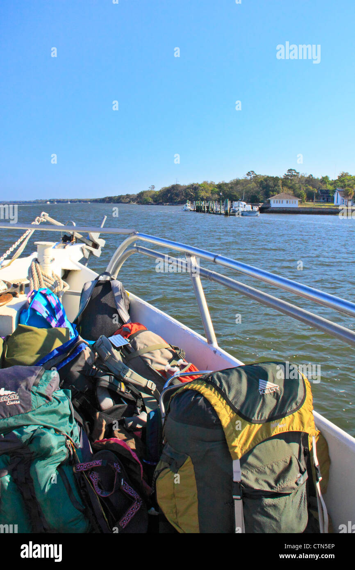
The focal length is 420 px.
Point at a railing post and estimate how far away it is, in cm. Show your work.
Position in the image: (201, 300)
Edges: (187, 254), (213, 346)
Span in the image = sqrt((213 - 187)**2 + (346 - 254)**2) = 96 px
True span ~ 42.5 cm
Depth = focal length * true span / span in the image = 420 * 42.5 / 96 = 185.9 cm
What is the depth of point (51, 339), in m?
1.89
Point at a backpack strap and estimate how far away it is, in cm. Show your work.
Position in the image: (318, 491)
Edges: (312, 435), (324, 532)
Span in the image = sqrt((324 - 312)**2 + (532 - 435)**2) = 98 px
True span ~ 27.8 cm
Depth = focal length * true span / span in the image = 420 * 27.8 / 98 = 119.1 cm
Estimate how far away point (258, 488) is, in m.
1.12
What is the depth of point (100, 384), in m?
1.61
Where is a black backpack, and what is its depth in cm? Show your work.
Position in the image: (114, 489)
Edges: (101, 441), (126, 533)
Span in the image = sqrt((126 - 101)**2 + (533 - 441)**2) = 95 px
True span ~ 27.9 cm
Depth = focal length * true span / span in the image = 420 * 27.9 / 95 = 123.3 cm
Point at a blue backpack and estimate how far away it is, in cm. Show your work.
Position in the image: (45, 312)
Edges: (27, 300), (77, 331)
Span in the image = sqrt((77 - 27)**2 + (331 - 300)**2) = 59 px
True span ~ 33.1 cm
Depth = focal length * true span / span in the image = 420 * 33.1 / 59 = 235.6 cm
